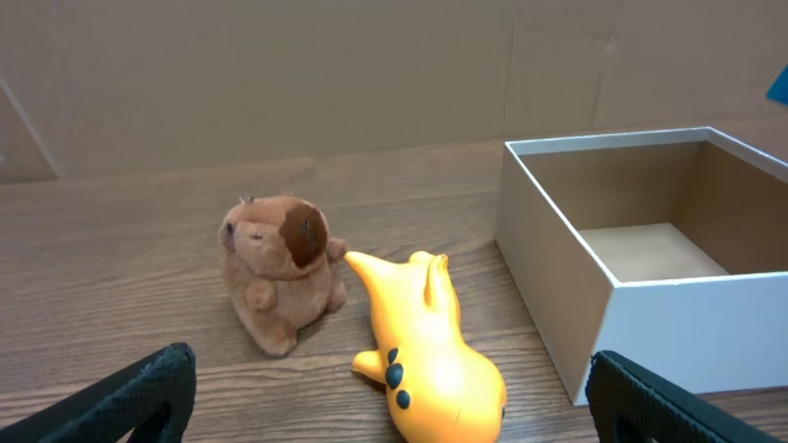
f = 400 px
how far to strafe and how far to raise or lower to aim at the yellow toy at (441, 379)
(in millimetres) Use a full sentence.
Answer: Lining up the fingers on the yellow toy at (441, 379) means moving them 24 mm right and 87 mm down.
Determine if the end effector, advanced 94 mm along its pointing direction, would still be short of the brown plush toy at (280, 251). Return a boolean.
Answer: True
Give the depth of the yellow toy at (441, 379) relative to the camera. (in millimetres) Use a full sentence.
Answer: The yellow toy at (441, 379) has a depth from the camera of 201 mm.
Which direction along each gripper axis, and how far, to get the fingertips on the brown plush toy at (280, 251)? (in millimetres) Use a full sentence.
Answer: Measured from the fingertips in the gripper frame, the brown plush toy at (280, 251) lies 74 mm left, 57 mm down and 152 mm forward.
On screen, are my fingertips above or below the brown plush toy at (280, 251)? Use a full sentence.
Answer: In the photo, the fingertips are below the brown plush toy at (280, 251).
